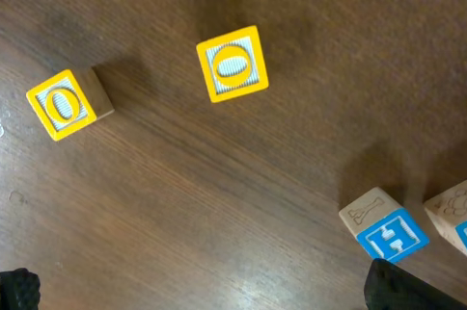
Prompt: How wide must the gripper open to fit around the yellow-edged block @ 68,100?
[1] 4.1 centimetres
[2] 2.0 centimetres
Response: 1

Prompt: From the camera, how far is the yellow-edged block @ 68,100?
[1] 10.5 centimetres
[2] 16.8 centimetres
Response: 2

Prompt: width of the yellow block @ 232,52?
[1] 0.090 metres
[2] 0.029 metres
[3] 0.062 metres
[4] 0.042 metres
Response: 2

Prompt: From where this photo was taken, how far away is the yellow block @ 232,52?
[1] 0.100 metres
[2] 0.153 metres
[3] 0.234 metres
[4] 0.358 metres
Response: 2

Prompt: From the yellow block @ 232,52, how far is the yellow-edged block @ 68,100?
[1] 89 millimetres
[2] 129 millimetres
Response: 1

